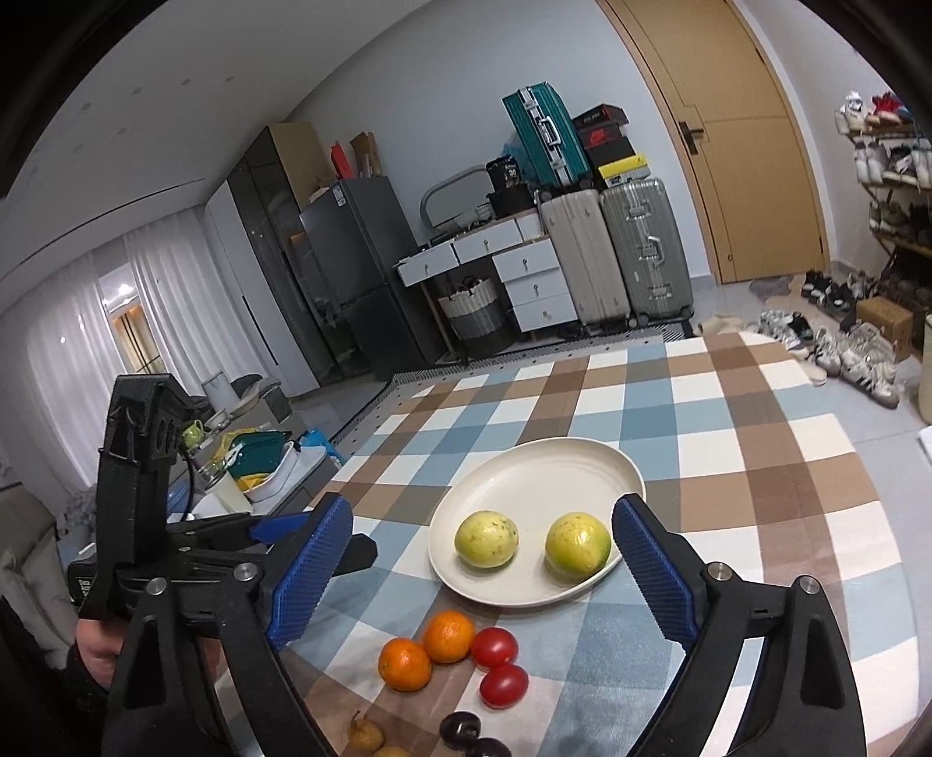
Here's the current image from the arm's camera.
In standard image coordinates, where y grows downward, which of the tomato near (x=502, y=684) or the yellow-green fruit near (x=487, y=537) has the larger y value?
the tomato
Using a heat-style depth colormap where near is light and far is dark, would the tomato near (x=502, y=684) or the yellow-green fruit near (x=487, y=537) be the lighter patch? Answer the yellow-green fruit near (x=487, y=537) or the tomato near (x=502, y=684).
the tomato
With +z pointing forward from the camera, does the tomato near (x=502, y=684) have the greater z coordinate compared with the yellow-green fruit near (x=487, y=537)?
no
